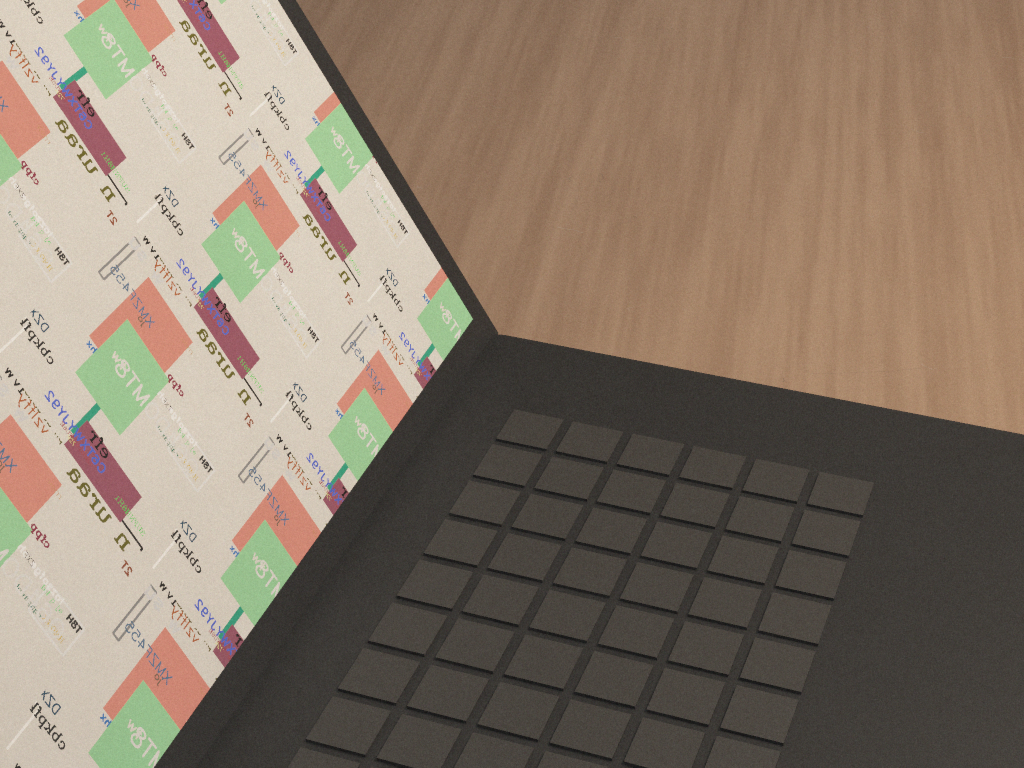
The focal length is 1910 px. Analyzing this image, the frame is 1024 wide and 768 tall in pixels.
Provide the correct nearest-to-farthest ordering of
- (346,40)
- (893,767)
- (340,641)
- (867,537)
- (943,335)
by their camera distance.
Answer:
(893,767)
(340,641)
(867,537)
(943,335)
(346,40)

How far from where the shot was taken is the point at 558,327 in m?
0.647

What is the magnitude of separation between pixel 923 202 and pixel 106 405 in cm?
36.0

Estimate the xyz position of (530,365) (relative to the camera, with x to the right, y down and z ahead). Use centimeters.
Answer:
(0.6, -0.6, 60.7)

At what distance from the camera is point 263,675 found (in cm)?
49.0

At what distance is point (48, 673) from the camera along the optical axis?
1.424ft

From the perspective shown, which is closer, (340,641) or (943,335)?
(340,641)

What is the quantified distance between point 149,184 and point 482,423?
0.132 m

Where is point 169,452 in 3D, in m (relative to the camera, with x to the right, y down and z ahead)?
(-0.087, 0.017, 0.485)

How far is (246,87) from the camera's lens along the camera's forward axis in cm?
55.0

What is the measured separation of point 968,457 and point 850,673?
10.4 cm

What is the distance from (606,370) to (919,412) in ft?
0.328

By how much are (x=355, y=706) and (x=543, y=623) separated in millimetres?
57

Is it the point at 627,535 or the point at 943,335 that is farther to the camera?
the point at 943,335

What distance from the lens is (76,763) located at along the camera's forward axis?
43.4 centimetres

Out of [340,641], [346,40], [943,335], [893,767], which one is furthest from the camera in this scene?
[346,40]

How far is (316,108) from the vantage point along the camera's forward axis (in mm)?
575

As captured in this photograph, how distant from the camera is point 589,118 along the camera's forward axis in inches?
30.55

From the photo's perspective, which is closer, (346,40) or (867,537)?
(867,537)

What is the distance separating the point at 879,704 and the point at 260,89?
247mm

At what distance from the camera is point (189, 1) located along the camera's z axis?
1.771ft

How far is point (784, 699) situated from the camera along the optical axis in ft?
1.574

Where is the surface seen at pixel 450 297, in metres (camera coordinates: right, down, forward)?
(-0.020, -0.027, 0.607)
